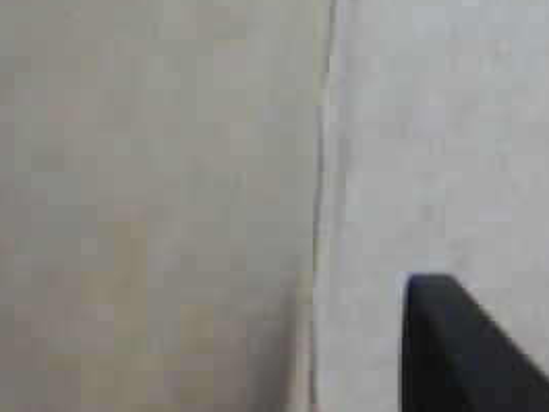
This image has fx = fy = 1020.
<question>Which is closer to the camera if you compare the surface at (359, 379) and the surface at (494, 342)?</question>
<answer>the surface at (494, 342)</answer>
